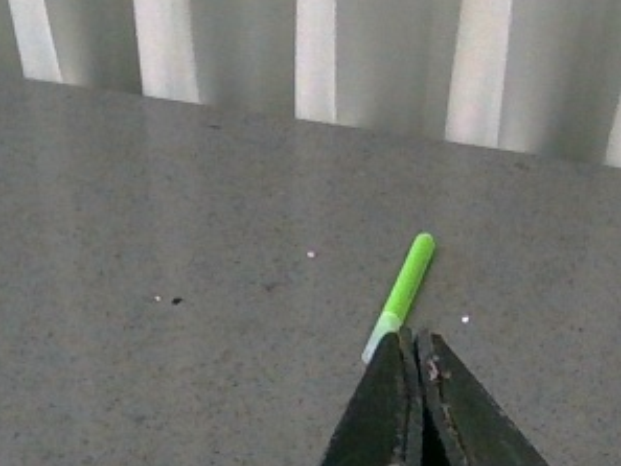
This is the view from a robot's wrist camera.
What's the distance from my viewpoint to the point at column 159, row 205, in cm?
64.8
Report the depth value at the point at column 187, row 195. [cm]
66.0
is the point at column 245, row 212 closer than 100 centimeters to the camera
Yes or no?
Yes
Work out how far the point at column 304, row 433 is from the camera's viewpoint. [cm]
46.0
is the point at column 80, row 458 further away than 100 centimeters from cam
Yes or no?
No
